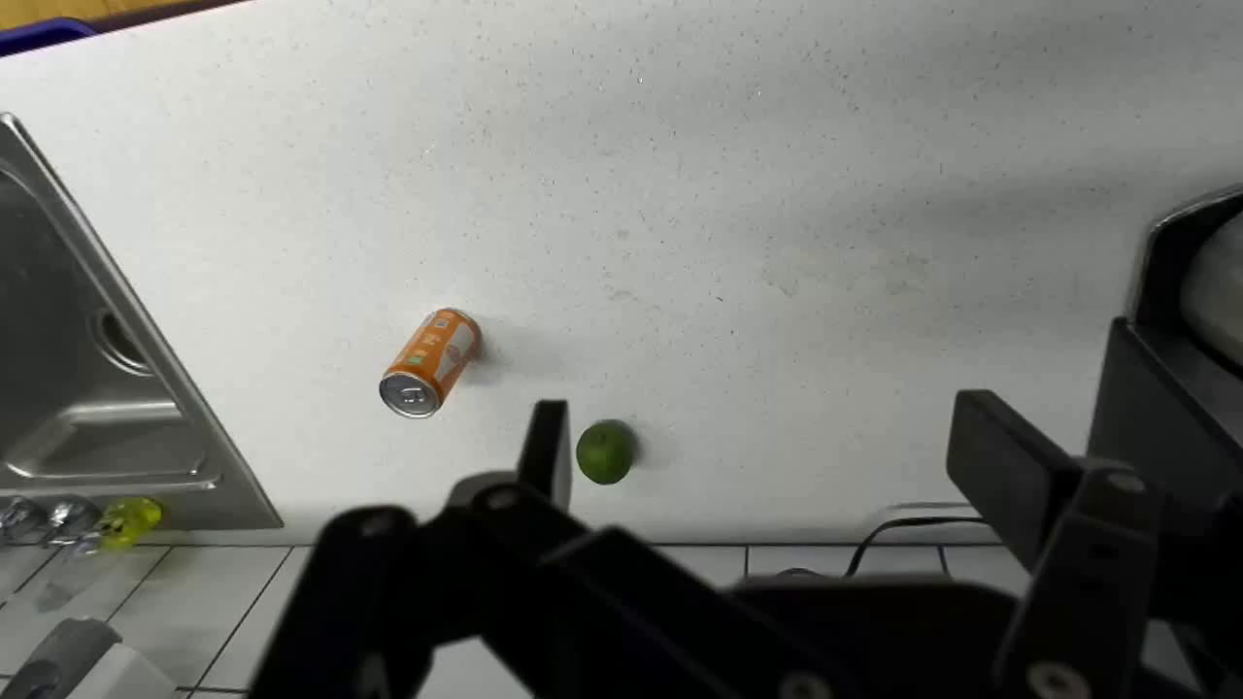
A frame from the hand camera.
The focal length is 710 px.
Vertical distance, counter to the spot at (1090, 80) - 0.0 centimeters
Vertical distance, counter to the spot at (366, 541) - 48.9 centimeters
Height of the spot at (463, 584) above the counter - 48.5 centimeters
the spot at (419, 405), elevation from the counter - 10.6 centimeters
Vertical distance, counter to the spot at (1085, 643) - 50.0 centimeters
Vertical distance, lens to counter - 55.0 centimeters
